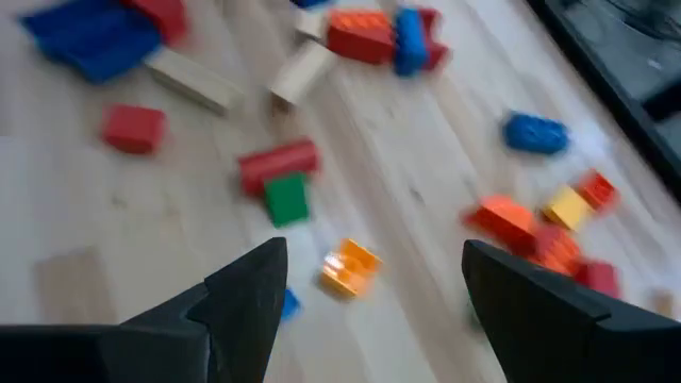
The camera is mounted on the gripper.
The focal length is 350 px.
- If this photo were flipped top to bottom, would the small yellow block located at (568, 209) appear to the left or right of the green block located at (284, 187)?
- right
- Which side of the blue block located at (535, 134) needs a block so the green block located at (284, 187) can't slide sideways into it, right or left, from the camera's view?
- left
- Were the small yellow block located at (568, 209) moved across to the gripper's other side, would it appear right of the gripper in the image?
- no
